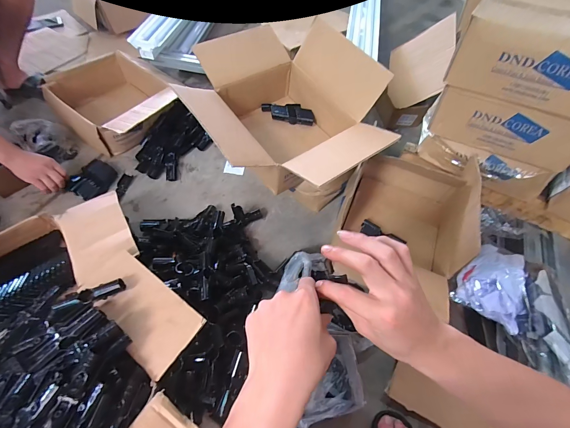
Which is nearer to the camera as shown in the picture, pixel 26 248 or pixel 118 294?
pixel 118 294

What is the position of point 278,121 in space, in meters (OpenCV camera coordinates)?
(-0.021, -0.292, 0.937)

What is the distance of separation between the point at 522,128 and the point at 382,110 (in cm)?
56.3

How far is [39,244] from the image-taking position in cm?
80.5

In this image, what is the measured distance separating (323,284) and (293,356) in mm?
91

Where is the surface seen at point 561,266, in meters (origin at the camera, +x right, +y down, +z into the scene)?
(0.735, 0.139, 0.793)

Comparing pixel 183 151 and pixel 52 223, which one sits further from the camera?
pixel 183 151

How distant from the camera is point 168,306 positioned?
2.015ft

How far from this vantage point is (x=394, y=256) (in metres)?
0.296

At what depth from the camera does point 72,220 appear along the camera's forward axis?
73.9 centimetres

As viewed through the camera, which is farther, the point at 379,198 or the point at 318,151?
the point at 379,198

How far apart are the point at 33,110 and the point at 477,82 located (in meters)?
1.484

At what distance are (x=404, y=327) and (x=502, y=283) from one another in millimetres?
584

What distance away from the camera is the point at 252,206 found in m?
0.931

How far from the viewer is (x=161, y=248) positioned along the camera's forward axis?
2.657 feet

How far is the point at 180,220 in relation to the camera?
0.866m

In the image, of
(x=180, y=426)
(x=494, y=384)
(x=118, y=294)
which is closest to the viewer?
(x=494, y=384)

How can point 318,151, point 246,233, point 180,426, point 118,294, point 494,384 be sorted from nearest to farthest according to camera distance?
point 494,384 < point 180,426 < point 118,294 < point 318,151 < point 246,233

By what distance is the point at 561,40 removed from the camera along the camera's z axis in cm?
50.6

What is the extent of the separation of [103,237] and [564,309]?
107.4cm

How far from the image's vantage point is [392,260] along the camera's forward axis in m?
0.295

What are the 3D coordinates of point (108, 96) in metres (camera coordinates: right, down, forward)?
(-0.677, -0.450, 1.140)

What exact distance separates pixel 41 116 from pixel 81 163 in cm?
37.7
